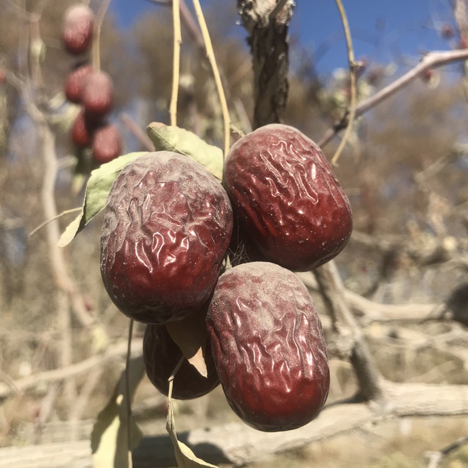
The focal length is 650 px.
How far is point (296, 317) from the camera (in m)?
0.152
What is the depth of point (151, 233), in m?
0.147
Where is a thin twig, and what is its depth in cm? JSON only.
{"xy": [53, 219], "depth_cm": 16.6}
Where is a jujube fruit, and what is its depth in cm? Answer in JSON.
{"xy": [164, 237], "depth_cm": 14.7}
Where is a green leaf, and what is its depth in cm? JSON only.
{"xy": [96, 194], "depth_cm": 16.6}
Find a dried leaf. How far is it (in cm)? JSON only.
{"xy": [186, 146], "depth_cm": 16.8}
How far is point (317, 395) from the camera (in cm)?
14.7
